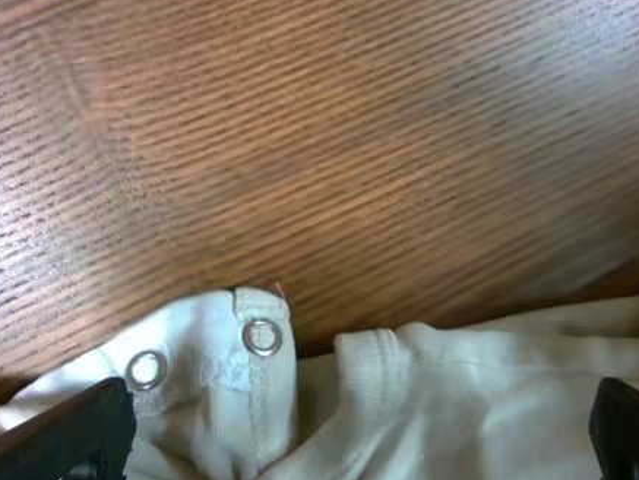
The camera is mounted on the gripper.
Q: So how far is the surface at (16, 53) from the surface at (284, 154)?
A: 0.059 meters
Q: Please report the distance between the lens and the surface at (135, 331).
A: 0.119 meters
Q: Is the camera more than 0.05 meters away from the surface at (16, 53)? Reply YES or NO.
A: YES
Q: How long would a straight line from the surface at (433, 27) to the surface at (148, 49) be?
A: 0.068 meters
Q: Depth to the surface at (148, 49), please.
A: 0.109 meters
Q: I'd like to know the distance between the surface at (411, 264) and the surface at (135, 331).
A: 0.071 meters
